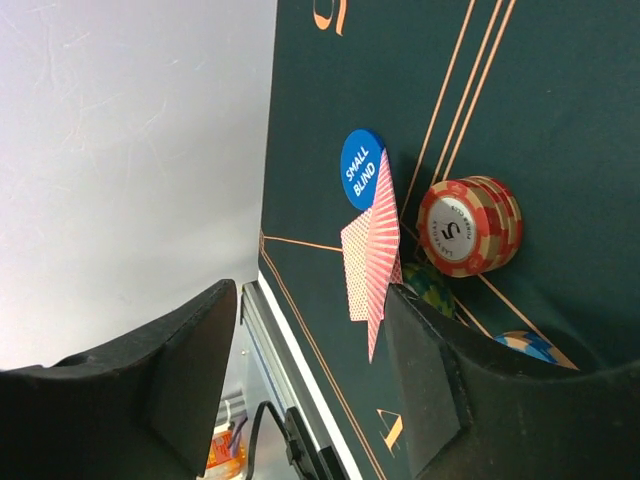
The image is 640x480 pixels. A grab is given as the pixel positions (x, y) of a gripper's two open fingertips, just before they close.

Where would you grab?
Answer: [[458, 152], [489, 298]]

